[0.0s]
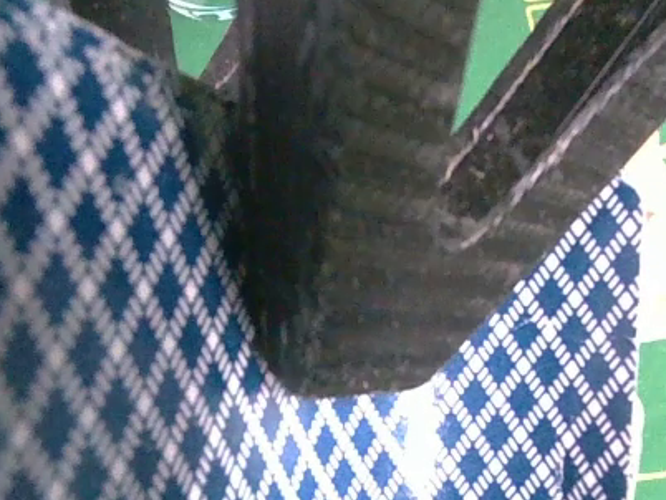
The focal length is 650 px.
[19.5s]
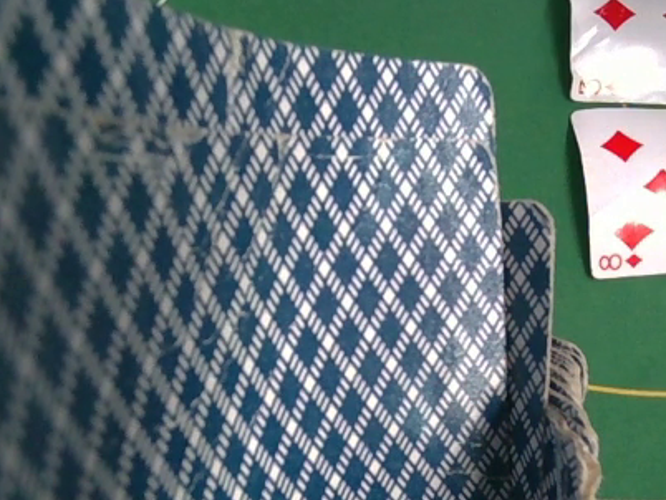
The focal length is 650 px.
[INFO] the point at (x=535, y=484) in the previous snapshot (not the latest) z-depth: 2.2 inches.
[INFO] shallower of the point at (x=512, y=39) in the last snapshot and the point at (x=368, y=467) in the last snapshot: The point at (x=368, y=467) in the last snapshot.
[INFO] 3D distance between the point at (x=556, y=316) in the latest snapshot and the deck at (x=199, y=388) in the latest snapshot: 7.2 inches.
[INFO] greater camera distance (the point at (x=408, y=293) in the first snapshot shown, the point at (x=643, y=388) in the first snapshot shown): The point at (x=643, y=388) in the first snapshot shown.
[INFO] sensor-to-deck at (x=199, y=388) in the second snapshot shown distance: 2.0 inches.
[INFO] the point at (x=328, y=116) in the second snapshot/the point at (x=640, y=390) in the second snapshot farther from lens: The point at (x=640, y=390) in the second snapshot.
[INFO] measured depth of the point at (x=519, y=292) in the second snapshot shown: 2.3 inches.
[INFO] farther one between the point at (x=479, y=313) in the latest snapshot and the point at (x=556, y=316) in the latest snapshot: The point at (x=556, y=316) in the latest snapshot.
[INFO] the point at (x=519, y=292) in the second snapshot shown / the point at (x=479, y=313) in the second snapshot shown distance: 0.2 inches.
